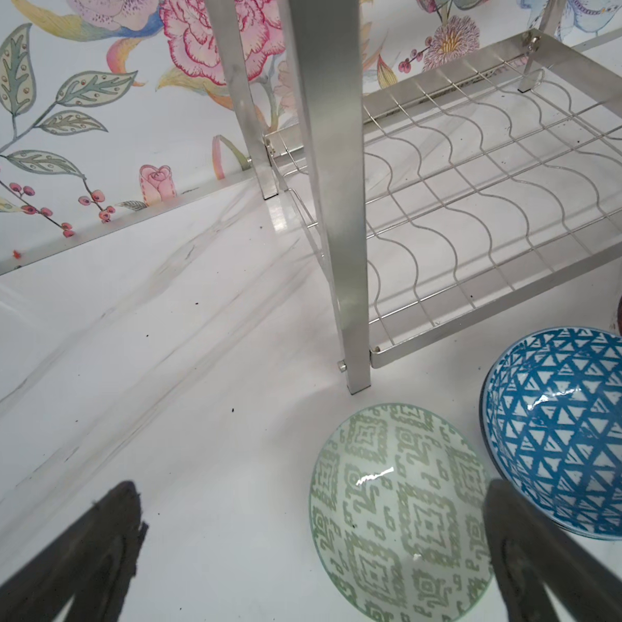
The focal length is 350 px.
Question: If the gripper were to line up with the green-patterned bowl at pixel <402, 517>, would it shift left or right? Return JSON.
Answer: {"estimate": "right"}

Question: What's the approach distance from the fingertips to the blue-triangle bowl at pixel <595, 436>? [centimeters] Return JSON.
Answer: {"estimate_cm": 12.1}

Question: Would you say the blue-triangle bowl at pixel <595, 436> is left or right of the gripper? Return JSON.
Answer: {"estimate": "right"}

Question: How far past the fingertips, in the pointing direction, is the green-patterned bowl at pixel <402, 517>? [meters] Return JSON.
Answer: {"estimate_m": 0.104}

